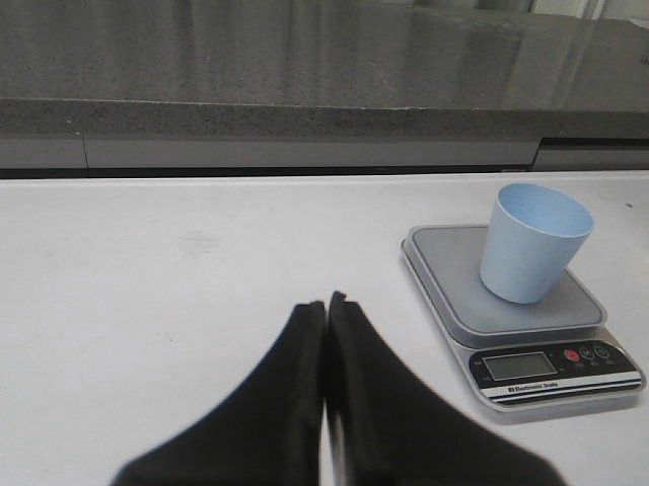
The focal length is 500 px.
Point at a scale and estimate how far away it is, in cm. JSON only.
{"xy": [518, 315], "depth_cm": 41.7}
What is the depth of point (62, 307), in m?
0.42
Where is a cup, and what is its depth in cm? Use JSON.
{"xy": [531, 244], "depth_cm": 38.3}
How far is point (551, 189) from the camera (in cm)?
42.8
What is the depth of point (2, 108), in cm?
51.3
